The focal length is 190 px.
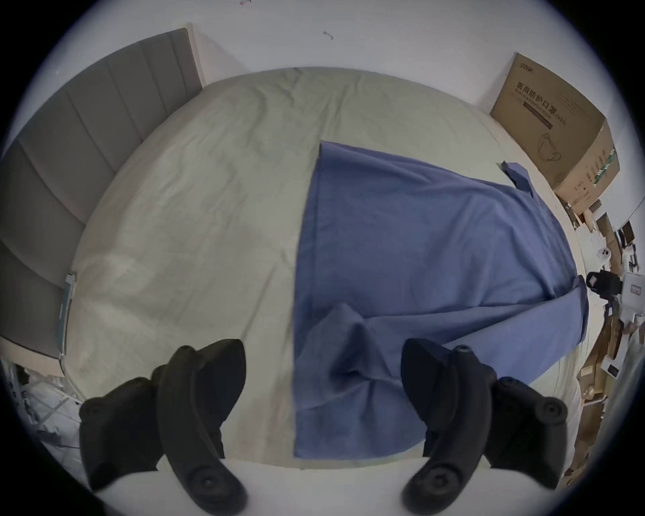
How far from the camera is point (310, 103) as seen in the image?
1.080 feet

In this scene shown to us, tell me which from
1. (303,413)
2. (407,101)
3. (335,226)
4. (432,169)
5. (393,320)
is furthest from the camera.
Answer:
(407,101)

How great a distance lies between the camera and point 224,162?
0.795ft

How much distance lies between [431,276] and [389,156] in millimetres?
190

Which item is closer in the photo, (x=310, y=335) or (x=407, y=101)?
(x=310, y=335)

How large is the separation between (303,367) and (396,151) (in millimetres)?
316

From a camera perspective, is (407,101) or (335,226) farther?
(407,101)

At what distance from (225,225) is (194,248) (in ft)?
0.148

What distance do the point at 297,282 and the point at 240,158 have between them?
0.213 meters

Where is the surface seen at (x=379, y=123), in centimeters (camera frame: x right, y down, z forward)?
(11.1, -26.4, 30.1)

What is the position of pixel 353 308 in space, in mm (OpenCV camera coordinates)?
(27, 44, 163)

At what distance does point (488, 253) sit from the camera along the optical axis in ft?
0.634

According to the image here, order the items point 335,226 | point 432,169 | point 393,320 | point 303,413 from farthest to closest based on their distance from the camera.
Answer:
point 432,169 > point 335,226 > point 393,320 > point 303,413

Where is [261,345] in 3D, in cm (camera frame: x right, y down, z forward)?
(-5.3, 7.4, 14.8)

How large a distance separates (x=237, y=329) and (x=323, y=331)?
77 mm

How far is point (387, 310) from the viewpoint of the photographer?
6.45 inches

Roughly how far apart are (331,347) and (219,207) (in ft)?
0.653

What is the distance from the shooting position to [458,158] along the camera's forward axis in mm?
275

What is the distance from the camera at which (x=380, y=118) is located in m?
0.311

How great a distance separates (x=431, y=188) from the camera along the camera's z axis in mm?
231

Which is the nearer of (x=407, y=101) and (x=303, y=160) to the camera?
(x=303, y=160)

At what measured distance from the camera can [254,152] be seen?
0.820 feet

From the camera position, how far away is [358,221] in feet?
0.657
